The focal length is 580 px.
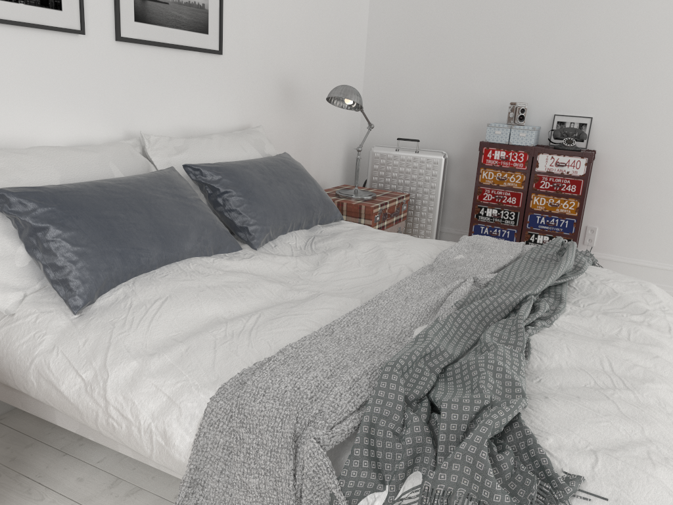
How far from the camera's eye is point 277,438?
1242 mm

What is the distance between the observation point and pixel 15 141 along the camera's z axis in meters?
2.16

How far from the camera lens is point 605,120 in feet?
13.2

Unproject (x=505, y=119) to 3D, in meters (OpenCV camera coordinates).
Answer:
(1.25, -0.98, 4.31)

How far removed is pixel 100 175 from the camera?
214 centimetres

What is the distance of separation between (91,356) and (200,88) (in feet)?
6.01

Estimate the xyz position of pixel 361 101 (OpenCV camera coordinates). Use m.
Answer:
(0.15, -0.89, 3.44)

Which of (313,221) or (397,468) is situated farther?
(313,221)

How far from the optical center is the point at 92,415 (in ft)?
4.90

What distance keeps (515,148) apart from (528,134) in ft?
0.40

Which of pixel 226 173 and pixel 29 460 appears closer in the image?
pixel 29 460

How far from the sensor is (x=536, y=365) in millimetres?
1648

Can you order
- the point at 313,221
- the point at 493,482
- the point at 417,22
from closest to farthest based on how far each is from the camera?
the point at 493,482 → the point at 313,221 → the point at 417,22

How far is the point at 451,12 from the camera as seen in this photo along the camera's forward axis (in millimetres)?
4324

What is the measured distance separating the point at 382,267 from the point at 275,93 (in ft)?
5.71

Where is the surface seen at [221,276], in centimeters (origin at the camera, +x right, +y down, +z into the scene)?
(-40, 8, 201)

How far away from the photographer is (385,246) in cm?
255

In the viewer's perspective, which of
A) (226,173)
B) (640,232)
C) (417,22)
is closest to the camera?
(226,173)

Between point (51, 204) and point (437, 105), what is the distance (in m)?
3.34

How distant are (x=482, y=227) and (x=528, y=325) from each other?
251cm

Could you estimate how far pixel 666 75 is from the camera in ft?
12.5

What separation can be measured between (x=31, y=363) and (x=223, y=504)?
695 mm

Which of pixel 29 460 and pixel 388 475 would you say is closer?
pixel 388 475
